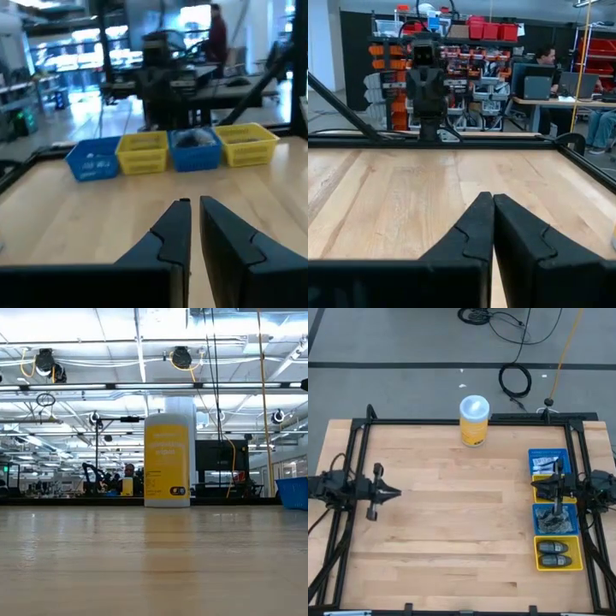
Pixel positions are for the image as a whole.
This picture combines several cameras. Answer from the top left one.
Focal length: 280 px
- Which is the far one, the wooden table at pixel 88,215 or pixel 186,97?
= pixel 186,97
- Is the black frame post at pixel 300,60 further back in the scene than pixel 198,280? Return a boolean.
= true
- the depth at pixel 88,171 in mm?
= 600
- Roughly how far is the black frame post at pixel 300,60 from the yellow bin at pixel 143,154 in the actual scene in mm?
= 451
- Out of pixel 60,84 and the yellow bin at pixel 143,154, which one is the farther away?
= pixel 60,84
